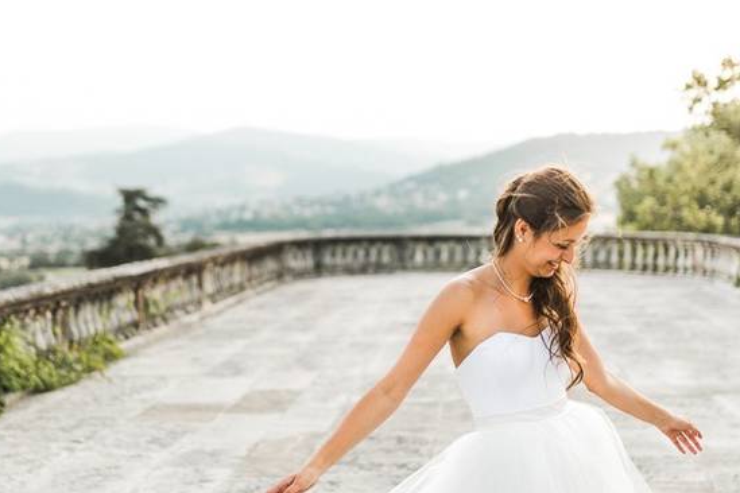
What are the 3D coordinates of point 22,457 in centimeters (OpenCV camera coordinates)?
(-215, 130, 700)

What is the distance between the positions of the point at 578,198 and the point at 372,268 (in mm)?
21147

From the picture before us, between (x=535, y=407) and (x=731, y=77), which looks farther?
(x=731, y=77)

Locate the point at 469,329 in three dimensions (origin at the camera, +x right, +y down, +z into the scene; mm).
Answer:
(270, 224, 3134)

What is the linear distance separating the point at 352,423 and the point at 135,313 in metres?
9.64

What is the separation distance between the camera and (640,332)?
13.3 metres

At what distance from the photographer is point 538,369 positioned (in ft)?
10.3

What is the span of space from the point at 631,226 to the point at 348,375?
43331 mm

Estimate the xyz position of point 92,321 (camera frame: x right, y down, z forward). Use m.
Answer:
(-2.72, 0.73, 11.07)

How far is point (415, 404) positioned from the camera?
8767 mm

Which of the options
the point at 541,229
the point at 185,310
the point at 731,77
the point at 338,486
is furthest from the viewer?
the point at 731,77

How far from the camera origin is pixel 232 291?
57.7 feet

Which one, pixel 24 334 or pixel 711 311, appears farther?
pixel 711 311

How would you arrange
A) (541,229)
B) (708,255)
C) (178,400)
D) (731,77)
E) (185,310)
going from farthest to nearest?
(731,77) > (708,255) > (185,310) > (178,400) > (541,229)

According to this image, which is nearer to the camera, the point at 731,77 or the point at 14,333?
the point at 14,333

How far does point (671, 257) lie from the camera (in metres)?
22.4

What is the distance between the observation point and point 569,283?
3.23 m

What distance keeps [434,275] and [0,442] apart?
16600 mm

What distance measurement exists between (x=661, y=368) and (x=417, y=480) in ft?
25.0

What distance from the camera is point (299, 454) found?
7.07 meters

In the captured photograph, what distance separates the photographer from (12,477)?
647cm

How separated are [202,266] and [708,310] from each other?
688cm

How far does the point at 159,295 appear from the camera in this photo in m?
13.6
